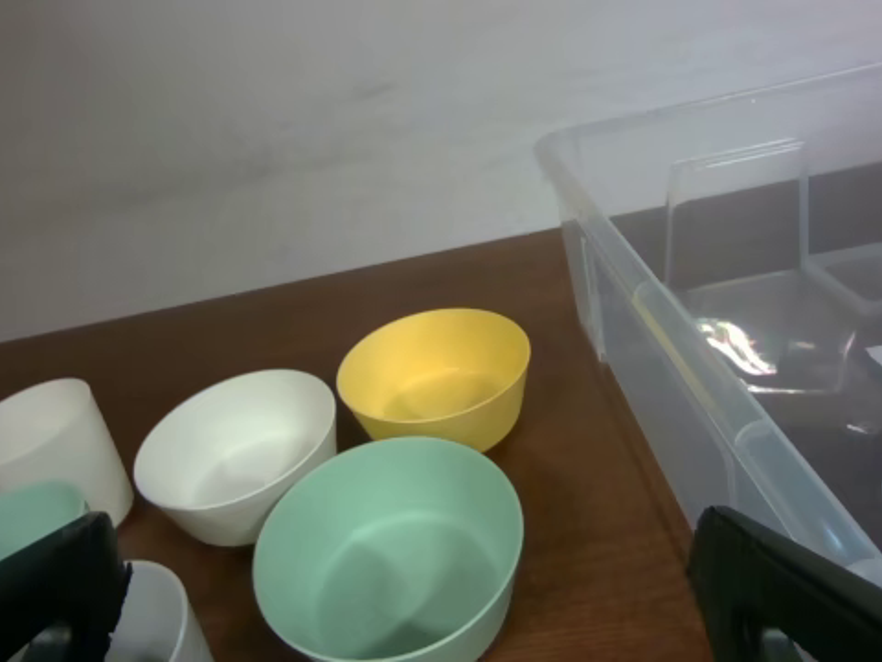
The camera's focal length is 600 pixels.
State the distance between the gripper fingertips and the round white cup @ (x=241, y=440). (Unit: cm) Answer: 32.1 cm.
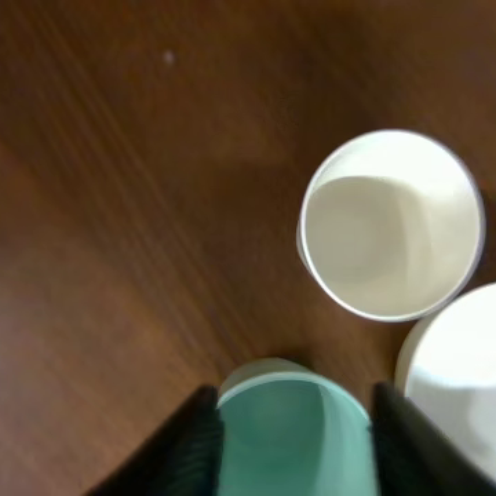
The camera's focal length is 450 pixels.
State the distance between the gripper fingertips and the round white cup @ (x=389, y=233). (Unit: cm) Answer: 18.9 cm.
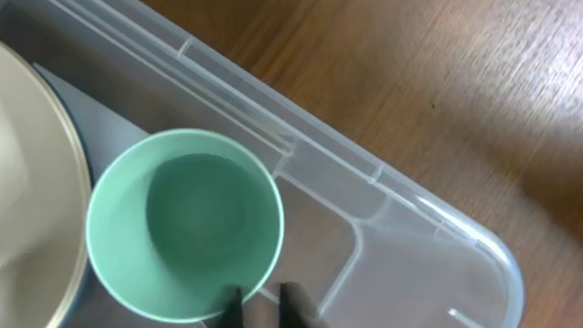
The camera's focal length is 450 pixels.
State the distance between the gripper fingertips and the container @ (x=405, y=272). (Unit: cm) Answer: 22.2 cm.
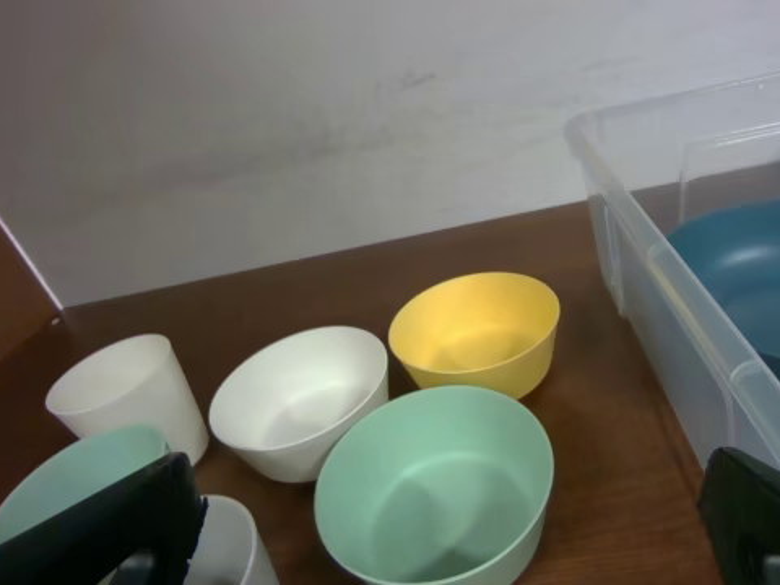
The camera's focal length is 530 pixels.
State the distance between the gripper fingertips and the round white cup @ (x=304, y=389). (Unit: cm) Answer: 32.0 cm.
